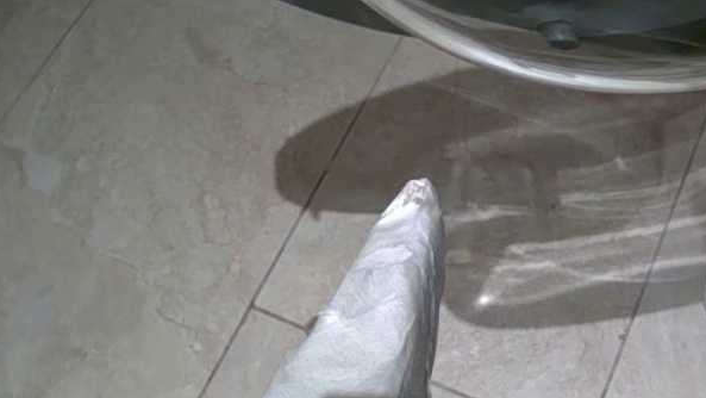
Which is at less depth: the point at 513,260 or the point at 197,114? the point at 513,260
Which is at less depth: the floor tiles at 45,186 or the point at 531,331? the point at 531,331
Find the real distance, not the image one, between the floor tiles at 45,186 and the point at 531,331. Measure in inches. approximately 20.4 inches
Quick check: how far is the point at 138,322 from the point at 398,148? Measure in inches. approximately 12.0 inches
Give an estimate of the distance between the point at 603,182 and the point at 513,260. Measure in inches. approximately 4.9 inches
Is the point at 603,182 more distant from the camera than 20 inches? yes
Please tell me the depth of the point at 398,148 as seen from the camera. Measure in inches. approximately 32.8 inches
